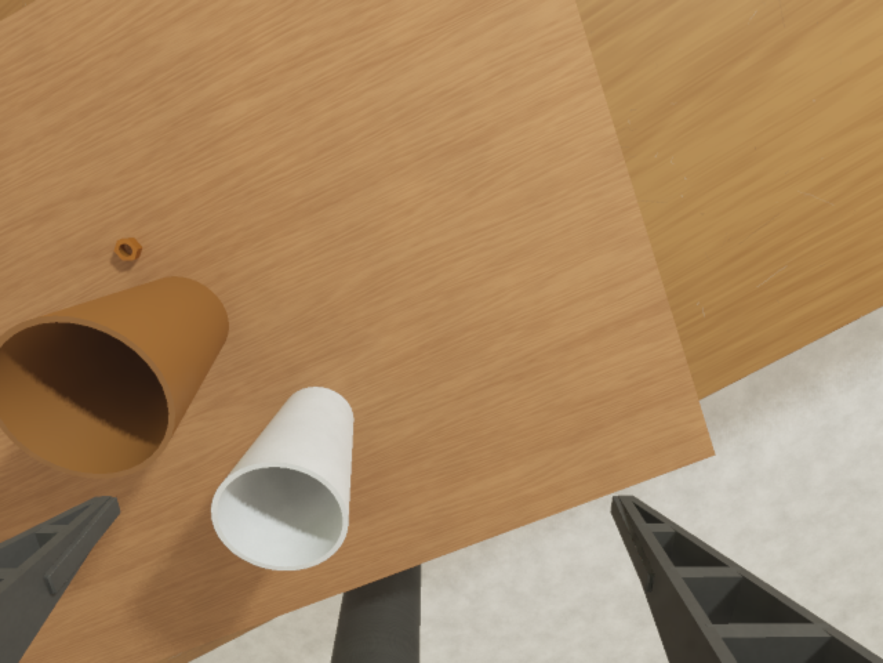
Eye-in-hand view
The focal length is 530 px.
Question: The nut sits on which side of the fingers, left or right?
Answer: left

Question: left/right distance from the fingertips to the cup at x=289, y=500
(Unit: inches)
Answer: 3.2 to the left

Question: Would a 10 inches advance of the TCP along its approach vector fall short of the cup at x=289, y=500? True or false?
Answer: false

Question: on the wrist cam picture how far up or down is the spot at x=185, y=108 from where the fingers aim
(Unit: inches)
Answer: 3.2 up

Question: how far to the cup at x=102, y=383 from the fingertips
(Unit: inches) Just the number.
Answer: 10.7

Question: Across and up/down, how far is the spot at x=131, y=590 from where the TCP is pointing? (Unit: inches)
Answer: 9.5 to the left, 11.5 down

